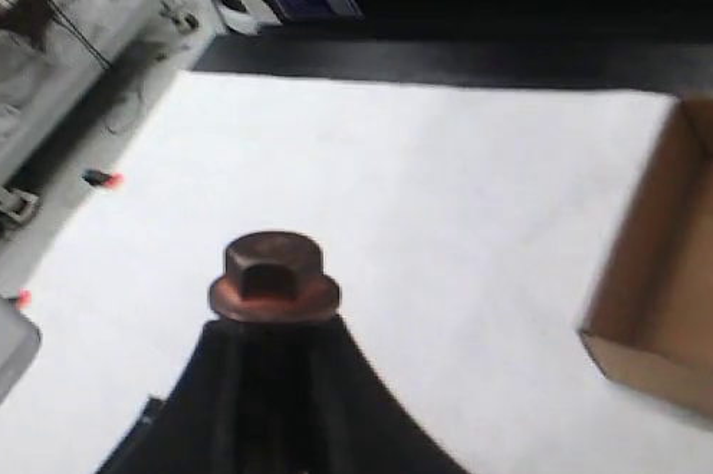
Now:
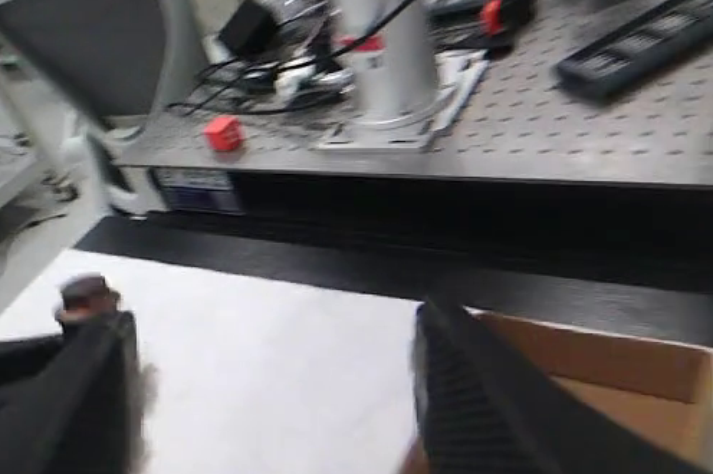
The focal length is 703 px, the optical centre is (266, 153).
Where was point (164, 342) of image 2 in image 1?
[291, 161]
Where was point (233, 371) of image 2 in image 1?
[368, 185]
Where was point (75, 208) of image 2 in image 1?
[197, 39]
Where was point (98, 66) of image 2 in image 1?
out of view
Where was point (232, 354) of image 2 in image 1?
[365, 167]
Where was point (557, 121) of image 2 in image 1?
out of view
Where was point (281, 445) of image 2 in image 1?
[429, 261]
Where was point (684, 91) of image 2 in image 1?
out of view
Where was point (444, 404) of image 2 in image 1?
on the gripper
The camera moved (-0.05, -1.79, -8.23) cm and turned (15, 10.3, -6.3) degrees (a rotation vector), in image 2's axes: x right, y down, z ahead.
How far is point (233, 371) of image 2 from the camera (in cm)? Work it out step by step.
Same point in image 1: (368, 185)
Lens distortion: small
Corrected for the turn = (368, 185) rotated by (-15, -10.3, 6.3) degrees = (228, 380)
Shift in y = 380 − 371 = 9 px, too small to triangulate
Depth ≈ 61.8 cm
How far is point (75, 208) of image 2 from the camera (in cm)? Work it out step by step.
Same point in image 1: (197, 39)
Lens distortion: small
Corrected for the turn = (197, 39) rotated by (-15, -10.3, 6.3) degrees = (70, 209)
Shift in x = 70 − 75 = -5 px, too small to triangulate
Depth ≈ 259.3 cm
